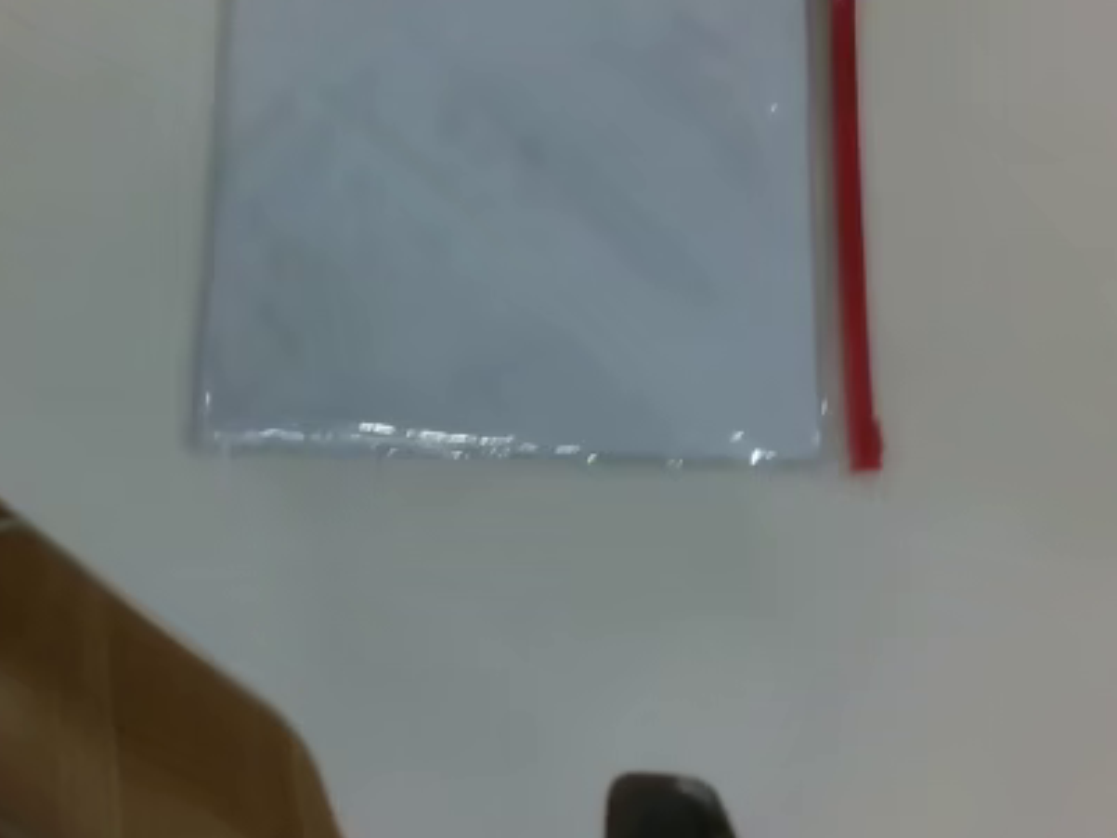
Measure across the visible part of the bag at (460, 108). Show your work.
True size ≈ 23.3 cm
Edges: (215, 108), (853, 108)
Size in pixels = 853 - 215 = 638 px
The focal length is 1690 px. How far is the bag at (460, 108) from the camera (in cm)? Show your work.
Distance from the camera = focal length * true size / size in pixels = 1690 * 23.3 / 638 = 61.7 cm
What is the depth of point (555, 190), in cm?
61.3
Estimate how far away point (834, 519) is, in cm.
57.0
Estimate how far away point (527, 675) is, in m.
0.56
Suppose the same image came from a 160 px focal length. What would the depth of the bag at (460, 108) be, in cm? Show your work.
Distance from the camera = focal length * true size / size in pixels = 160 * 23.3 / 638 = 5.8 cm
